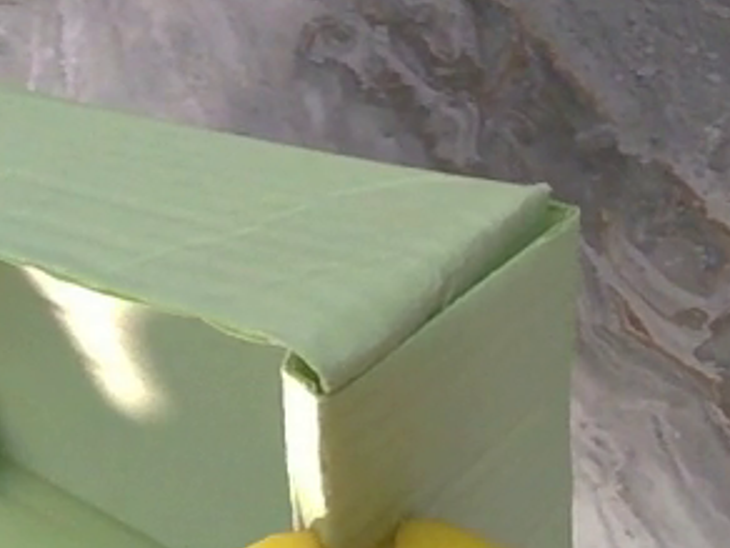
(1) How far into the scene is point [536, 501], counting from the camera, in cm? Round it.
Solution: I'd say 12 cm.
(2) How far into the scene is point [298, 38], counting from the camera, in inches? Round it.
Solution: Close to 16 in.
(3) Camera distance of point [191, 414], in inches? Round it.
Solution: It's about 7 in away.
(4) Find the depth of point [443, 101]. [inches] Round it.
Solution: It's 14 in away.
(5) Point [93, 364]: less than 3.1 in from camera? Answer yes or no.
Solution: No
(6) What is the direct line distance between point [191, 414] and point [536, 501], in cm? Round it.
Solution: roughly 8 cm
